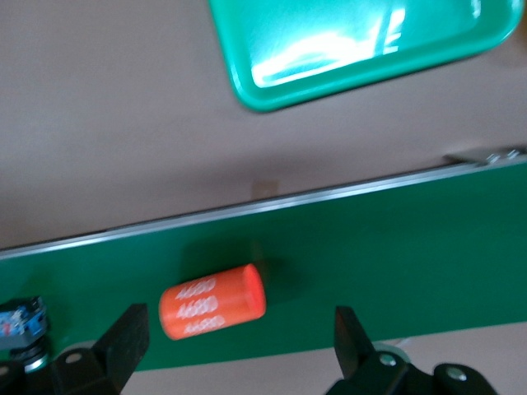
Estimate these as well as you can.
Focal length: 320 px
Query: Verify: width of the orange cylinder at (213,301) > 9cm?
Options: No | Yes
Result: No
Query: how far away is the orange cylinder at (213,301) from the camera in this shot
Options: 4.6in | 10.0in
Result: 10.0in
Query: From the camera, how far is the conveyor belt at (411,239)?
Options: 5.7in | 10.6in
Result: 10.6in
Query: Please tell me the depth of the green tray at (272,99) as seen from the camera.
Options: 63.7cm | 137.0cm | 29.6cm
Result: 29.6cm
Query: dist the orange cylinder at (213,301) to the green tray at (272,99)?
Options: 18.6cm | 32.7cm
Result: 18.6cm
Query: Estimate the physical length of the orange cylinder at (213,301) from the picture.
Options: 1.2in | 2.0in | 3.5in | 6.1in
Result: 3.5in
